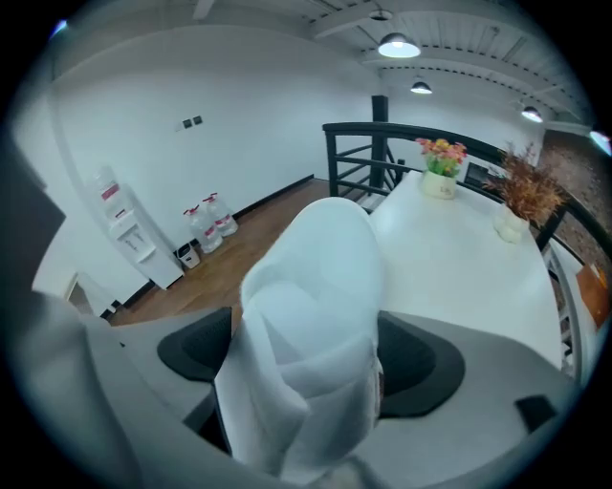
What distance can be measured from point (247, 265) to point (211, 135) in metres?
1.655

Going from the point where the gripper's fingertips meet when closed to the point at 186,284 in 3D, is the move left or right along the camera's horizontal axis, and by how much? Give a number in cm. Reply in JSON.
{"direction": "left", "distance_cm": 126.2}

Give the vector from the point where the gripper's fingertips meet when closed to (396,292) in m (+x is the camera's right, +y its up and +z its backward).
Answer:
(0.153, -0.027, -0.094)

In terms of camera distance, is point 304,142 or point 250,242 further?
point 304,142

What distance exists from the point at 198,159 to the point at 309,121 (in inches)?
80.13

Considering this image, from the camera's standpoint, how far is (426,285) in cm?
19.6

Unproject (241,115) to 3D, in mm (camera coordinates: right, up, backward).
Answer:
(-838, 1695, -1453)

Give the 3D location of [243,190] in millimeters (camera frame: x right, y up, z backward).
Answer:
(-909, 772, -1983)

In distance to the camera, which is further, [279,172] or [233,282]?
[279,172]

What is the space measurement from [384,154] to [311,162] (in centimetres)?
150.4

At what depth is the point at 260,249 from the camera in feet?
4.973

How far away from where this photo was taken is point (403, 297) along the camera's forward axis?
0.631 feet

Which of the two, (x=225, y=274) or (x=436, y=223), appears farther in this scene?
(x=225, y=274)

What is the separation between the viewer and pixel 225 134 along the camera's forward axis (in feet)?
4.755

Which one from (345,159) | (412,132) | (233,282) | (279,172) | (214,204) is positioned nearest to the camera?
(412,132)

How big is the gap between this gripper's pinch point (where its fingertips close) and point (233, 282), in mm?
1344

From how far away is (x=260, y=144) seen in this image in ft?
6.070

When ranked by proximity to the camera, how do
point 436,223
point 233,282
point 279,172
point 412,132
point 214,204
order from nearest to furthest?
point 436,223 < point 412,132 < point 233,282 < point 214,204 < point 279,172

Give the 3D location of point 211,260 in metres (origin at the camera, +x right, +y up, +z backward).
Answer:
(-1.073, -0.207, -1.497)

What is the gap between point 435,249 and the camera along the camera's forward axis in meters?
0.243

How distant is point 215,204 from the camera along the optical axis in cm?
159.4

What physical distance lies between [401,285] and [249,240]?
1.678 metres

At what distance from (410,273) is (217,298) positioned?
4.569 ft

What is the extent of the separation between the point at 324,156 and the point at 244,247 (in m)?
2.590

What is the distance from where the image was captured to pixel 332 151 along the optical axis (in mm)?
950

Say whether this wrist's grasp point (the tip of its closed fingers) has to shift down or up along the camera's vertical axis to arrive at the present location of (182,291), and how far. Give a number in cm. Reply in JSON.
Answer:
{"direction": "down", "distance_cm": 46.7}

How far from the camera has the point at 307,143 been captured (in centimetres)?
242.6
